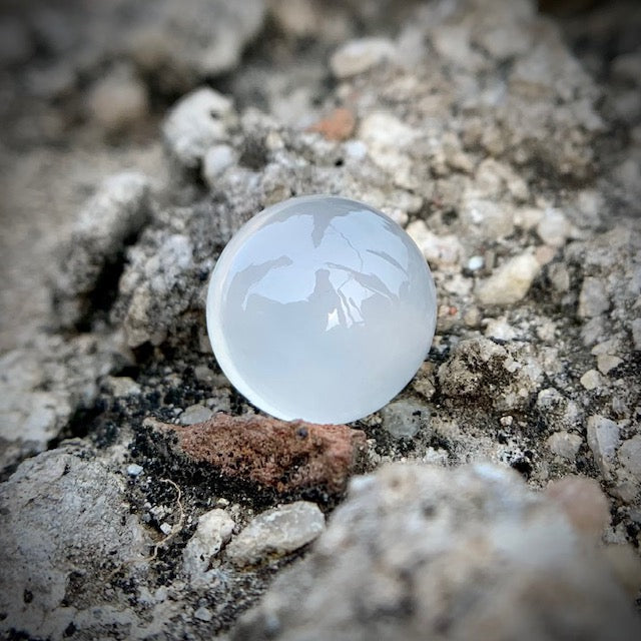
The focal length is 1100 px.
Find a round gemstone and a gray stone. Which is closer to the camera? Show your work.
Round gemstone: pixel (319, 309), depth ≈ 7.1 cm
Gray stone: pixel (99, 238), depth ≈ 9.3 cm
Comparison: 7.1 < 9.3
Closer to the camera: round gemstone
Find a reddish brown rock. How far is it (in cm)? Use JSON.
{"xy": [272, 451], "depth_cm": 7.5}
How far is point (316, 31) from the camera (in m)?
0.112
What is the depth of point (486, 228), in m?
0.091
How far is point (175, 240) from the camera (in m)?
0.089
